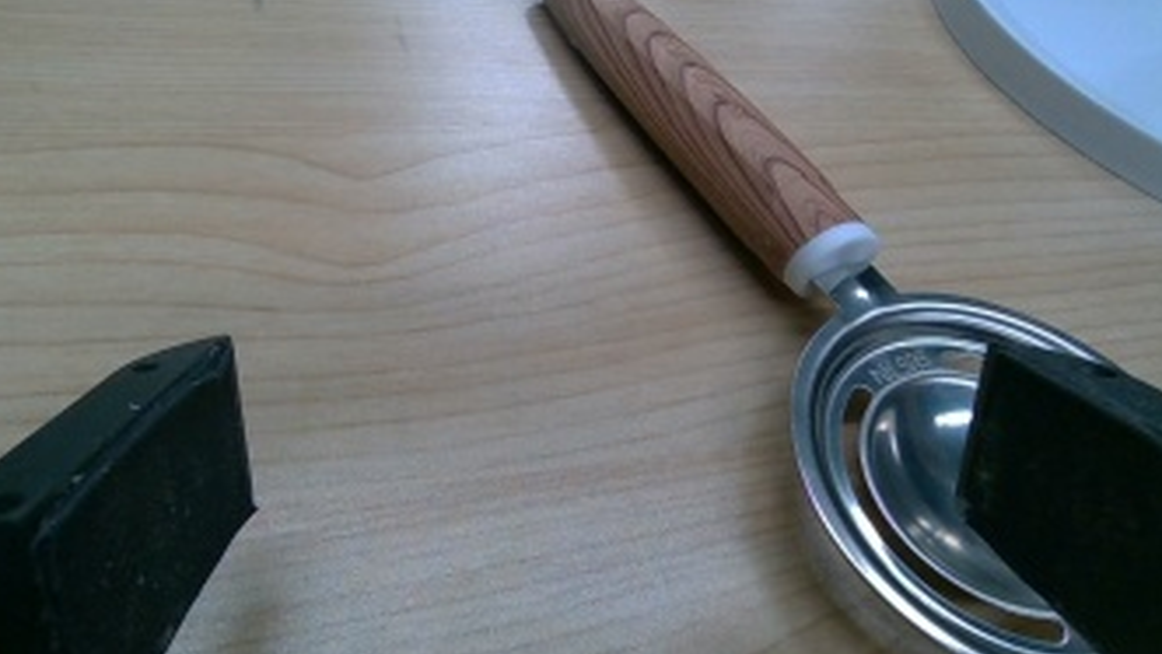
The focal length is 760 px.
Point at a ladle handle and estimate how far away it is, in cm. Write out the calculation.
Location: (740, 159)
Edges: (667, 148), (732, 89)
Size in pixels = sqrt((732 - 667)^2 + (148 - 89)^2) = 88 px
True size: about 1.8 cm
Depth = focal length * true size / size in pixels = 760 * 1.8 / 88 = 15.5 cm
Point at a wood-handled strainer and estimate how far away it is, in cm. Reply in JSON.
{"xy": [894, 358], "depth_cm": 13.6}
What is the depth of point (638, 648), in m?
0.110
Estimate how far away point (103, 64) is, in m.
0.170
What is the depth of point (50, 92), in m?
0.163
